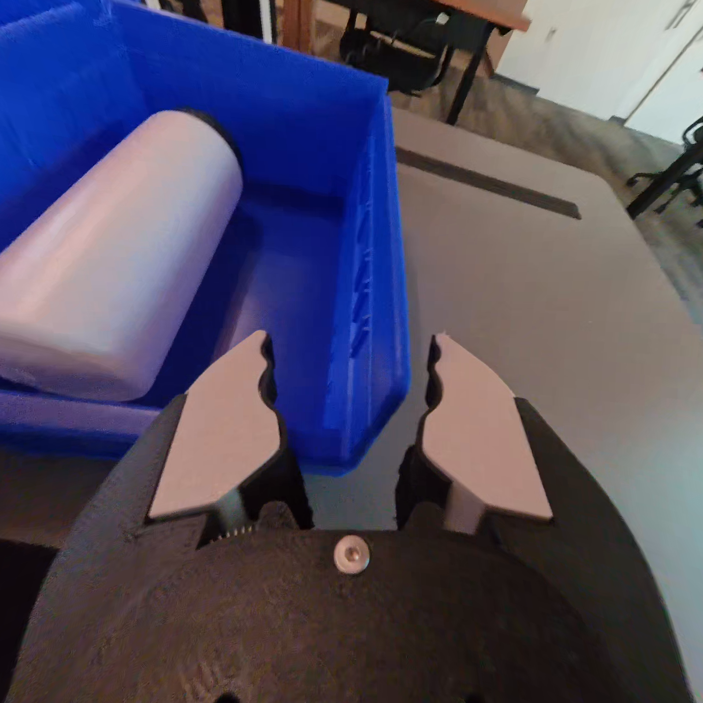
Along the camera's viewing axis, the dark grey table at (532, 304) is 29.0cm out.
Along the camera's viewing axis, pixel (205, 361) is 18.8cm out.
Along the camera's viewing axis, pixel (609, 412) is 23.7cm out.
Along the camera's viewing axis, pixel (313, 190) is 30.4cm out.
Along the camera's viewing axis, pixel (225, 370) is 9.9cm out.
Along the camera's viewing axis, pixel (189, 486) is 6.4cm out.
